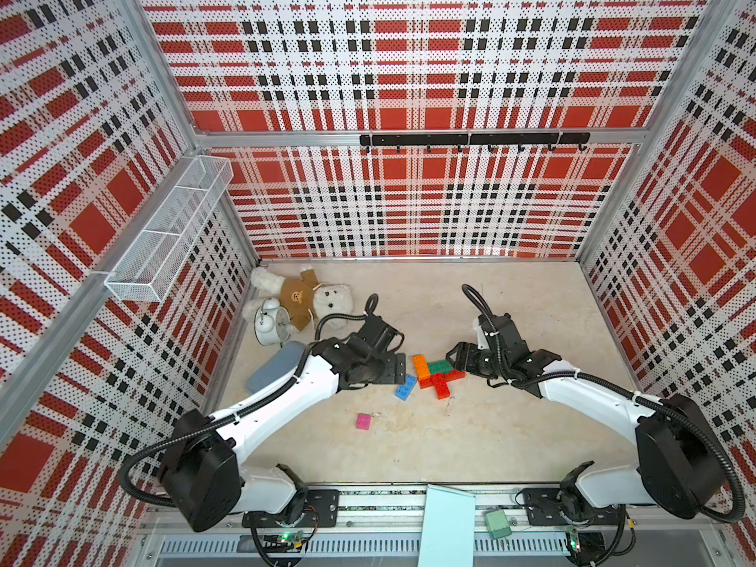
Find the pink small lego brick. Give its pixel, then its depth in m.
(363, 420), 0.862 m
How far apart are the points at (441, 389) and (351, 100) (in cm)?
75.8
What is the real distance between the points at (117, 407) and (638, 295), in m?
1.290
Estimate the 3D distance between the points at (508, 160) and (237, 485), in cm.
98.0
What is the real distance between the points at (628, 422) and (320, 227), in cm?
100.7
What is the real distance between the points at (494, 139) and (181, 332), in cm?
94.5
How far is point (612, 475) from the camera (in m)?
0.555
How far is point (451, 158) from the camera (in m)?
0.991
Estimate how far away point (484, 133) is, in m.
0.902
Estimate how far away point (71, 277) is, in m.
0.590
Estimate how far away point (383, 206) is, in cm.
112.7
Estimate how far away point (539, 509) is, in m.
0.741
